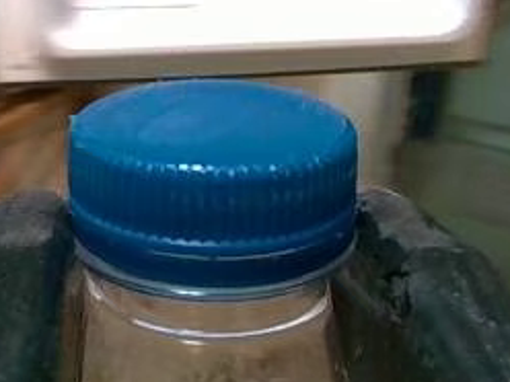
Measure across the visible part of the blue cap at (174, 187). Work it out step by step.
True span ≈ 2.8 cm
Edges: (68, 187), (356, 187)
Apparent span = 356 − 68 = 288 px
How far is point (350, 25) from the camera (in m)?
0.556
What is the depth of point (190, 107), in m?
0.087
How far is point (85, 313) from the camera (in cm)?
8.3
